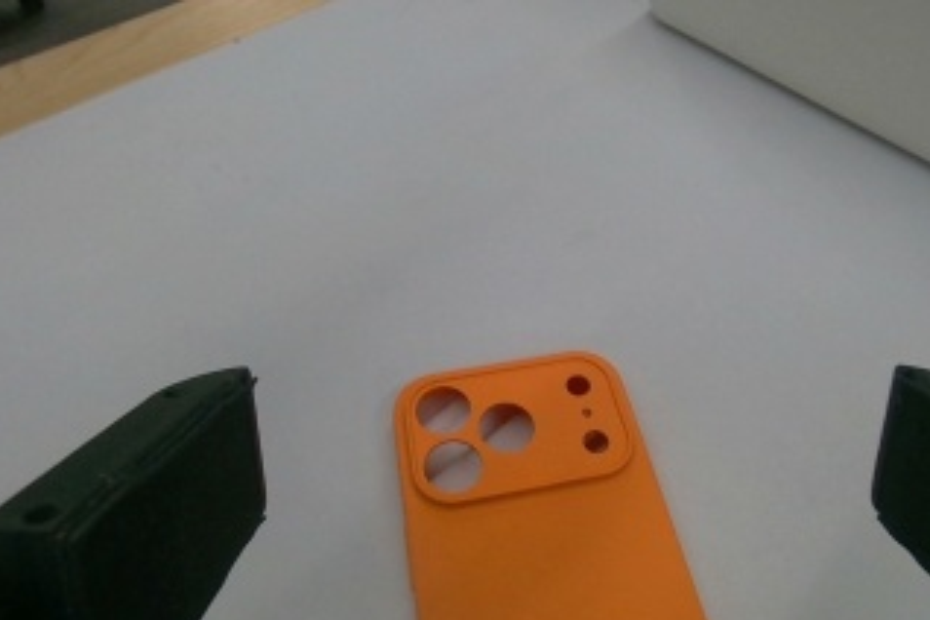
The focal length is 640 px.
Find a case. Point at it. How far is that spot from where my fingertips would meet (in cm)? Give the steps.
Where the fingertips would meet: pixel (554, 393), depth ≈ 11.4 cm
Case: pixel (554, 586), depth ≈ 17.2 cm
Forward = object depth - fingertip depth = 17.2 - 11.4 = 5.8 cm
Right of the fingertips ≈ 0.5 cm
Down from the fingertips ≈ 5.6 cm
Straight-line distance = √(forward² + right² + down²) = √(5.8² + 0.5² + 5.6²) = 8.1 cm
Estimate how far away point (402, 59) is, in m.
0.322
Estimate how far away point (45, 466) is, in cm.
19.9
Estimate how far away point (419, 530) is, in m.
0.180
